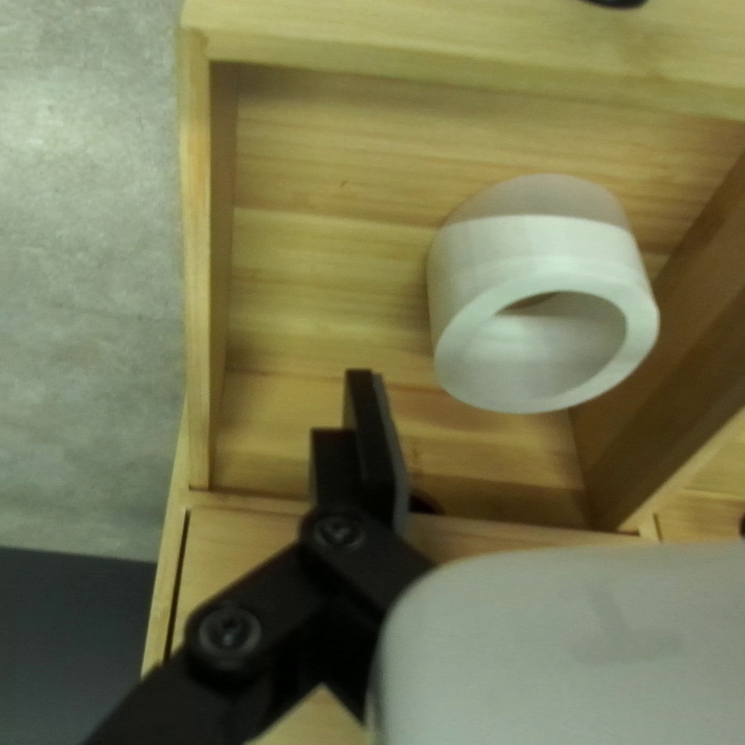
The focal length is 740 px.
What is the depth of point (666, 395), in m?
0.23
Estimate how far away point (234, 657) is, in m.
0.09
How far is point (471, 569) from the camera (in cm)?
8.1
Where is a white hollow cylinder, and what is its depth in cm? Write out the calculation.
Location: (535, 361)
Endpoints: (528, 176), (554, 410)
Apparent size = √((554 - 528)² + (410 - 176)²) = 235 px
True size ≈ 7.5 cm
Depth = focal length × true size / apparent size = 740 × 7.5 / 235 = 23.6 cm
